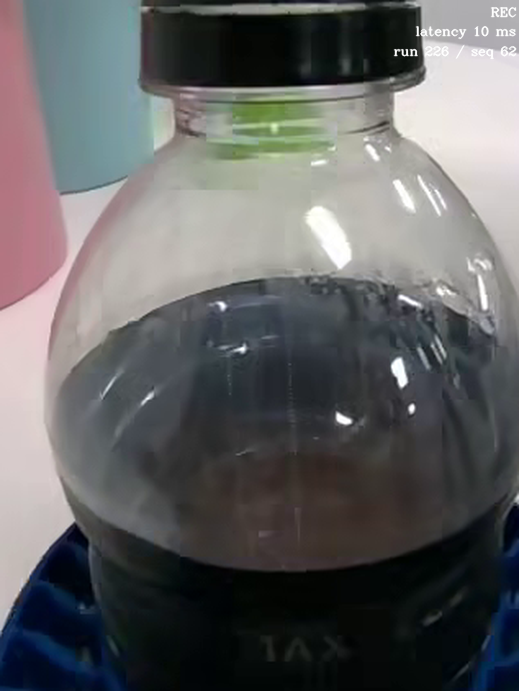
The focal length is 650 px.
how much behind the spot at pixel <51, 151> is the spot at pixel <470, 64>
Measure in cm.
Relative to the camera, the spot at pixel <470, 64> is deeper than the spot at pixel <51, 151> by 33.2 cm.
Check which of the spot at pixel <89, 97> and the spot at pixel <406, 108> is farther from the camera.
As for the spot at pixel <89, 97> and the spot at pixel <406, 108>, the farther away is the spot at pixel <406, 108>.
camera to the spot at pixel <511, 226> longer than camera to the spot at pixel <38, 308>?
Yes.
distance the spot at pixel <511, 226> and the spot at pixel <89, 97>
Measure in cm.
Measured in 3D, the distance from the spot at pixel <511, 226> to the spot at pixel <89, 97> is 29.2 cm.
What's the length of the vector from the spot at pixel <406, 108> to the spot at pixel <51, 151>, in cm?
The 3D distance between the spot at pixel <406, 108> and the spot at pixel <51, 151> comes to 35.4 cm.
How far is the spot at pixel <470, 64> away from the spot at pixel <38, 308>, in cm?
distance from the spot at pixel <470, 64> to the spot at pixel <38, 308> is roughly 66.5 cm
